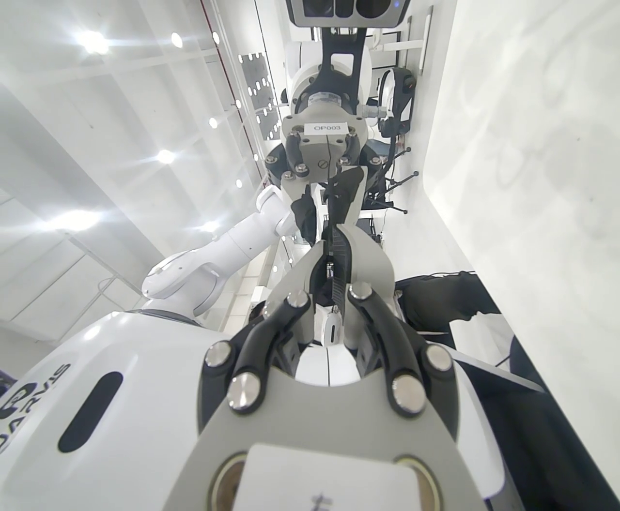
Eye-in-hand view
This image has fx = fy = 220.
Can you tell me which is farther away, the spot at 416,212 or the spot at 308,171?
spot at 416,212
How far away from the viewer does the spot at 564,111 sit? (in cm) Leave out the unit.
17.3
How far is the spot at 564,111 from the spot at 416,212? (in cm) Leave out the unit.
242.3
